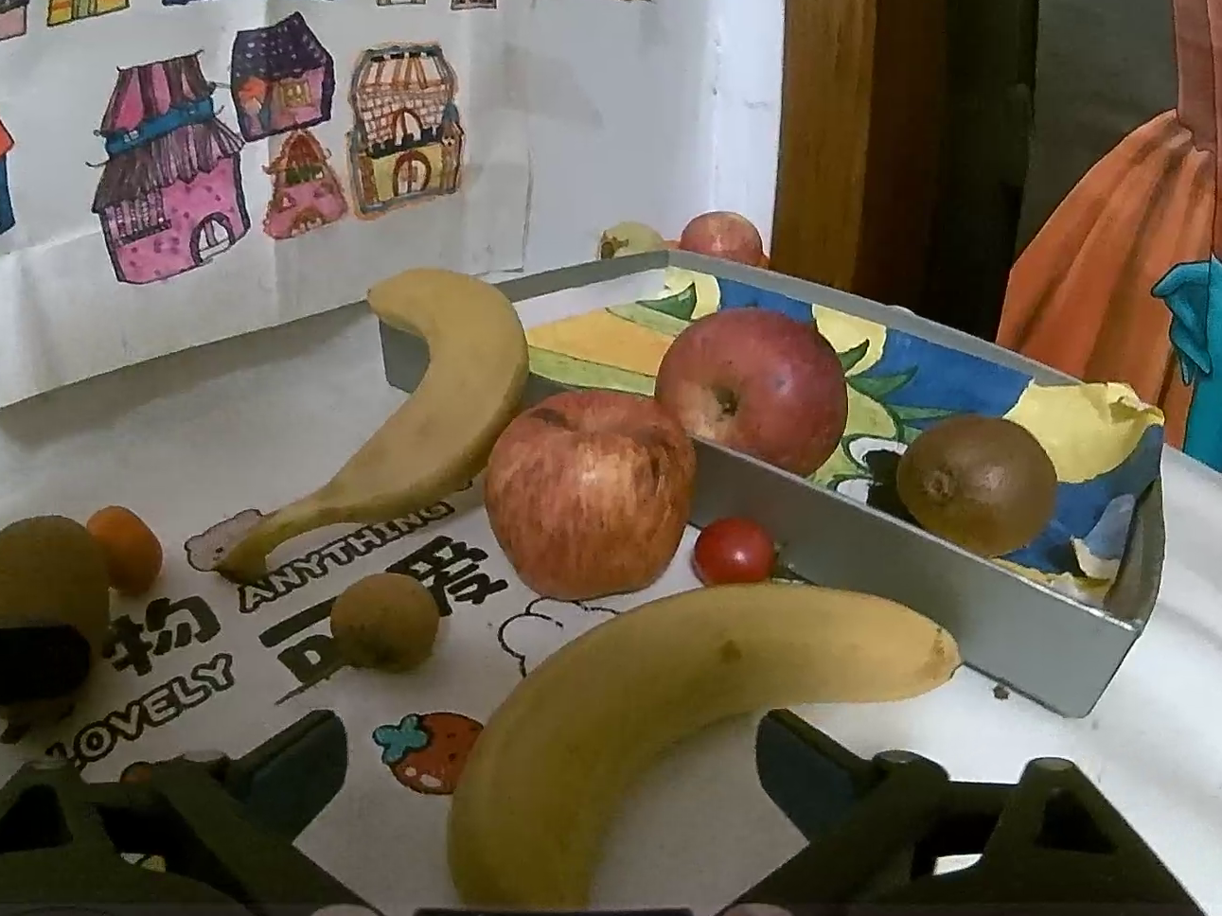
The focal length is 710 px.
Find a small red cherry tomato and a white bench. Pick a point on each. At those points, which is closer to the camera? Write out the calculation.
Small red cherry tomato: at (734, 551), depth ≈ 21.2 cm
White bench: at (72, 428), depth ≈ 28.8 cm
Depths: 21.2 < 28.8
Answer: small red cherry tomato
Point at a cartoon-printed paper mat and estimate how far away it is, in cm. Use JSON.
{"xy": [300, 748], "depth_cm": 10.6}
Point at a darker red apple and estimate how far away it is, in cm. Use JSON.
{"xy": [753, 390], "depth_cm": 21.6}
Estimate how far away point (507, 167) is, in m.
0.408
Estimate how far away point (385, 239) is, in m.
0.368
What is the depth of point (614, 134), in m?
0.462
